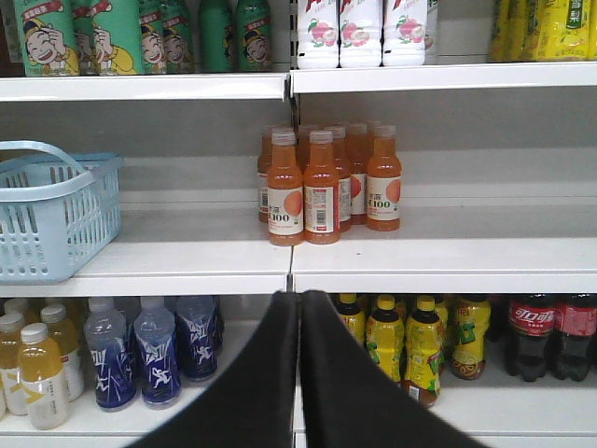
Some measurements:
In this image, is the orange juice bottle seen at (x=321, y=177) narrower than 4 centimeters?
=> no
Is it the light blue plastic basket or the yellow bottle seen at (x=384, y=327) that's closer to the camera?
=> light blue plastic basket
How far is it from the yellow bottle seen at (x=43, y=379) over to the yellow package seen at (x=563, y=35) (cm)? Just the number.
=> 97.8
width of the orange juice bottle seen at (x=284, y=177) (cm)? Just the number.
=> 5.8
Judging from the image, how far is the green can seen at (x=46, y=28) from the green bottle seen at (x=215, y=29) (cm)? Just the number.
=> 32.4
